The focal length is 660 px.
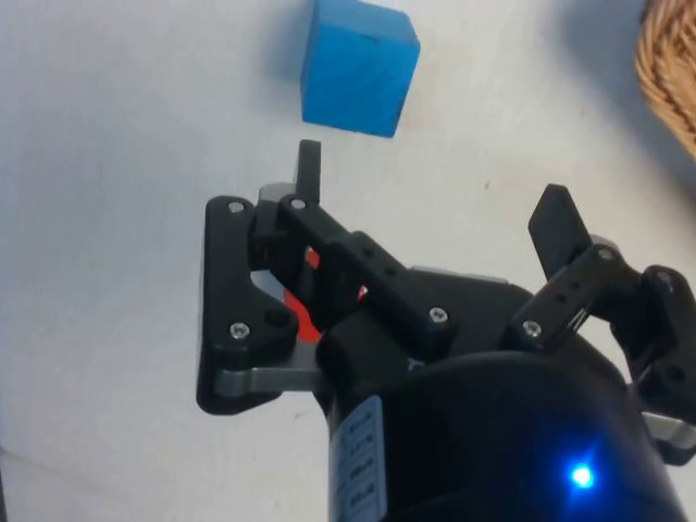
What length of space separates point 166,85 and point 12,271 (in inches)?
6.84

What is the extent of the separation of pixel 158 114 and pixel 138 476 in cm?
34.8

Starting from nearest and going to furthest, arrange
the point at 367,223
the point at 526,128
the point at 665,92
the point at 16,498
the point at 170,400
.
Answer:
the point at 665,92
the point at 526,128
the point at 367,223
the point at 170,400
the point at 16,498

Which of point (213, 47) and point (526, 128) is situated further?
point (526, 128)

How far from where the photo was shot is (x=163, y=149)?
1.282 ft

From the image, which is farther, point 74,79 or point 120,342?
point 120,342

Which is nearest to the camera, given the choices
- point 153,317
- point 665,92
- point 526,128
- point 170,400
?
point 665,92

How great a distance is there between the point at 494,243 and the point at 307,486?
0.998ft

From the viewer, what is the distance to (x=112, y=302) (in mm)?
461

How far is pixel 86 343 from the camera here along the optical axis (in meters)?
0.482

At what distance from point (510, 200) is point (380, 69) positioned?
0.155m

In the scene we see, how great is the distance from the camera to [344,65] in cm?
31.1

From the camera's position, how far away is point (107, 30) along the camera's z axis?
347 millimetres

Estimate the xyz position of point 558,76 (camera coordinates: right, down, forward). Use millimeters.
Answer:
(118, -111, 379)

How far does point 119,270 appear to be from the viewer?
44.4cm

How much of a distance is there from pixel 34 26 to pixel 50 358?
0.246 meters

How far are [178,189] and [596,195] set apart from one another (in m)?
0.266

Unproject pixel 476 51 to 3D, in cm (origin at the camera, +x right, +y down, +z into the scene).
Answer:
(7.0, -12.2, 36.7)

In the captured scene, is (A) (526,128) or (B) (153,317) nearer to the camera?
(A) (526,128)

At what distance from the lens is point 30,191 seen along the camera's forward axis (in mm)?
402

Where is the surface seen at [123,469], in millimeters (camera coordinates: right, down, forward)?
(-196, 170, 577)

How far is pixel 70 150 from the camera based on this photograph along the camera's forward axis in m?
0.388

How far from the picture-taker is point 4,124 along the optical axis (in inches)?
14.76
